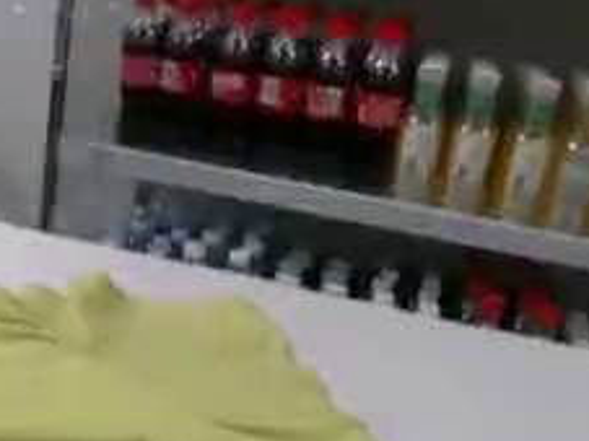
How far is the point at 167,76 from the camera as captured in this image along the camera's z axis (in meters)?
1.301

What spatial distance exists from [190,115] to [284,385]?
962mm

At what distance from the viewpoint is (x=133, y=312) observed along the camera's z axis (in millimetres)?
470

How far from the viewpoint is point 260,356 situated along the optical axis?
1.450ft

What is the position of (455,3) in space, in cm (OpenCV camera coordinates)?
(25.7, -35.3, 153.5)

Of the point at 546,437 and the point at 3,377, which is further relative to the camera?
the point at 546,437

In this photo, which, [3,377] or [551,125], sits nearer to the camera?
[3,377]

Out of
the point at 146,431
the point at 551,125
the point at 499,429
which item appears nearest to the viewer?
the point at 146,431

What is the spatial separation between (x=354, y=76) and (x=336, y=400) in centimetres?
90.9

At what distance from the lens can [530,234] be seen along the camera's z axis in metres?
1.224

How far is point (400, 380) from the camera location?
451 mm

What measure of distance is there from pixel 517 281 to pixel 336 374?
985mm

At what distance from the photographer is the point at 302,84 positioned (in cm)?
128.0

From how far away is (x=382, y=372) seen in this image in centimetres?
45.9

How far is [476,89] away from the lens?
1245mm

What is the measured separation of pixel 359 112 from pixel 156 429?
0.965 metres

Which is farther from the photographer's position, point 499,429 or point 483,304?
point 483,304

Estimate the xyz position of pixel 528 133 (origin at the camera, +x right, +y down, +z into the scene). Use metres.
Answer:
(0.306, -0.112, 1.236)

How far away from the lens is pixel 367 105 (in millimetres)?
1269

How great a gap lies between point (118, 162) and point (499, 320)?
0.614 meters

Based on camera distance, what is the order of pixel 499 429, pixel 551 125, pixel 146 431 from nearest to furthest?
1. pixel 146 431
2. pixel 499 429
3. pixel 551 125

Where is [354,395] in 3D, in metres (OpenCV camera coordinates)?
(0.028, 0.085, 0.421)

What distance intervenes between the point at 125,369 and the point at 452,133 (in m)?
0.934
